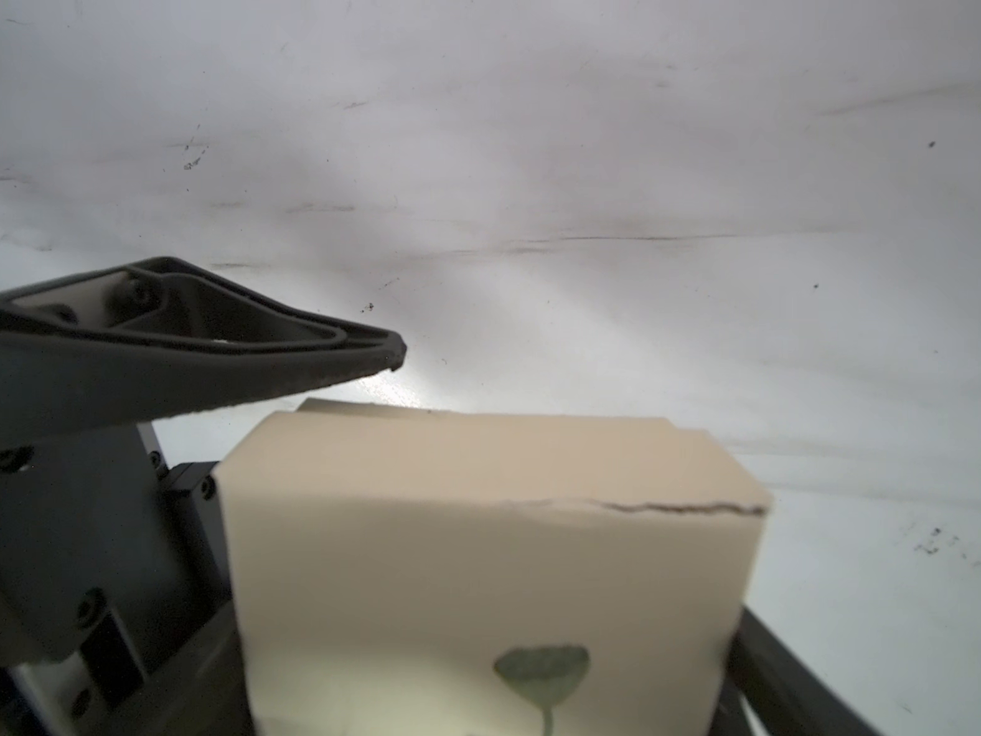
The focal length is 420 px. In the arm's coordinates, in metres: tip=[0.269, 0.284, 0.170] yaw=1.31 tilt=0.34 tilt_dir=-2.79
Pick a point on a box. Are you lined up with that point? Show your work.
Box: at (490, 577)
Going straight down, the gripper lands at: (469, 598)
Offset right in the image ≈ 0.008 m
Offset up in the image ≈ 0.022 m
Image right, in the arm's axes = (cos(yaw), sin(yaw)) = (cos(1.31), sin(1.31)) = (0.258, 0.966)
Image up, in the arm's axes = (-sin(yaw), cos(yaw)) = (-0.966, 0.258)
Move = offset right × image right + offset up × image up = 0.008 × (0.258, 0.966) + 0.022 × (-0.966, 0.258) = (-0.019, 0.013) m
Target = tip + move = (0.269, 0.284) + (-0.019, 0.013) = (0.250, 0.297) m
Distance to move = √((-0.019)² + 0.013²) = 0.023 m
Lined up (within 0.02 m)? 0.023 ≥ 0.02, so no
